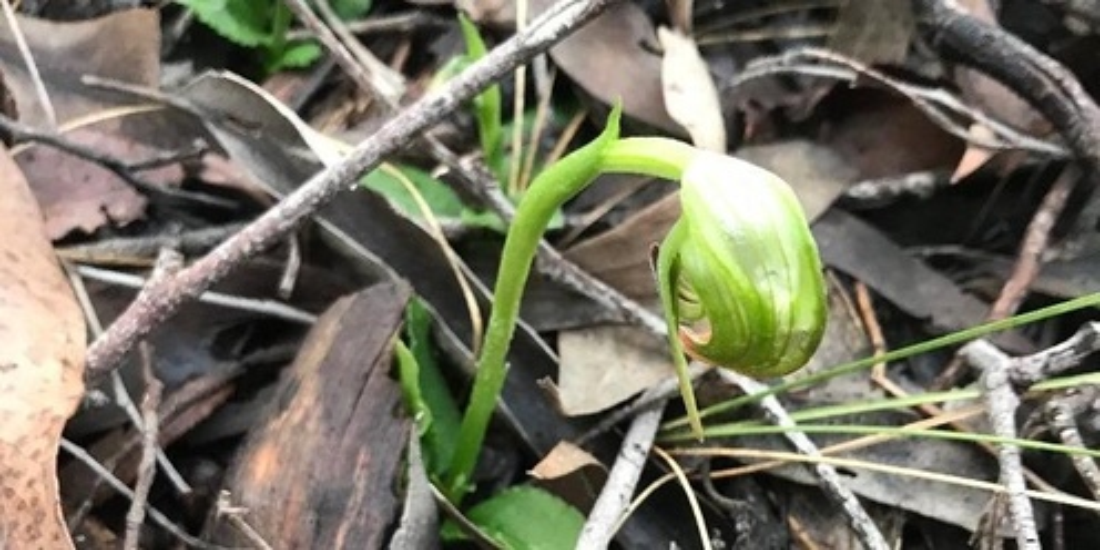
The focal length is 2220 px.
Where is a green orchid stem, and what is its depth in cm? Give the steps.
Pixel: (524, 253)
Edges: (444, 489), (617, 116)
Apparent span = sqrt((617 - 444)**2 + (489 - 116)**2) = 411 px
True span ~ 4.4 cm
Distance = focal length * true span / apparent span = 2220 * 4.4 / 411 = 23.8 cm
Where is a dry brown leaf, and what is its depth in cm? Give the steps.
Pixel: (89, 182)
Edges: (34, 187), (182, 174)
Apparent span = sqrt((182 - 34)**2 + (187 - 174)**2) = 149 px
True span ~ 1.9 cm
Distance = focal length * true span / apparent span = 2220 * 1.9 / 149 = 28.3 cm
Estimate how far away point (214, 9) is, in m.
0.289
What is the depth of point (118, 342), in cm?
25.1
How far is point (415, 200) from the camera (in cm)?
28.0
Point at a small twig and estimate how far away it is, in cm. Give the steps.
Pixel: (912, 94)
Edges: (752, 63), (1067, 151)
Apparent span = sqrt((1067 - 752)**2 + (151 - 63)**2) = 327 px
True span ~ 4.2 cm
Distance = focal length * true span / apparent span = 2220 * 4.2 / 327 = 28.5 cm
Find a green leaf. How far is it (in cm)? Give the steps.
Pixel: (429, 391)
Edges: (411, 302), (442, 473)
Apparent span = sqrt((442 - 411)**2 + (473 - 302)**2) = 174 px
True span ~ 2.1 cm
Distance = focal length * true span / apparent span = 2220 * 2.1 / 174 = 26.8 cm
